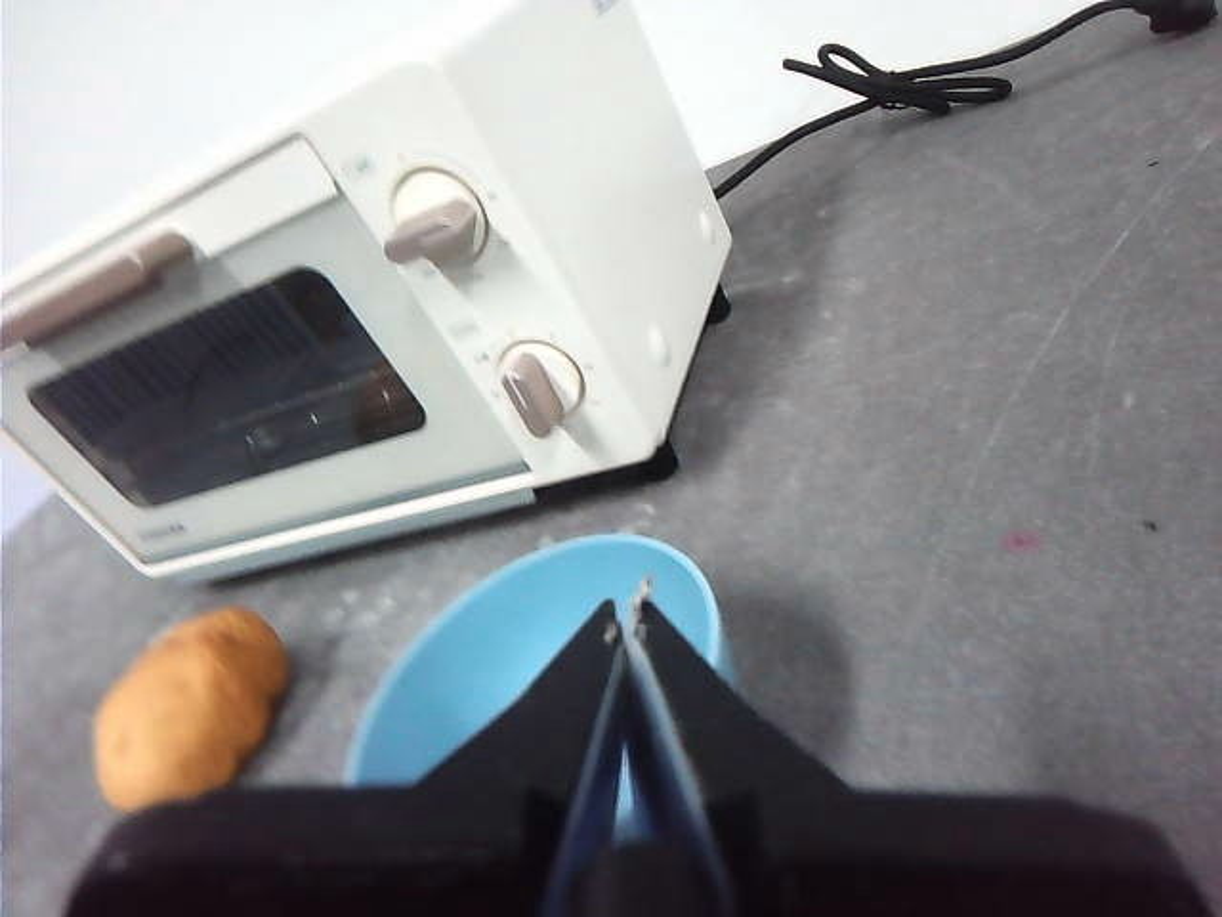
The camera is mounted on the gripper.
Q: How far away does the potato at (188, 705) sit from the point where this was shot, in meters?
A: About 0.359 meters.
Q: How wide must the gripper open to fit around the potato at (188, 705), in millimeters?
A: I'd estimate 65 millimeters.
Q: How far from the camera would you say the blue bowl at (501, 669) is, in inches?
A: Roughly 11.9 inches from the viewpoint.
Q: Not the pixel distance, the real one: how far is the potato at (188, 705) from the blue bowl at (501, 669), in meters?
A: Approximately 0.151 meters.
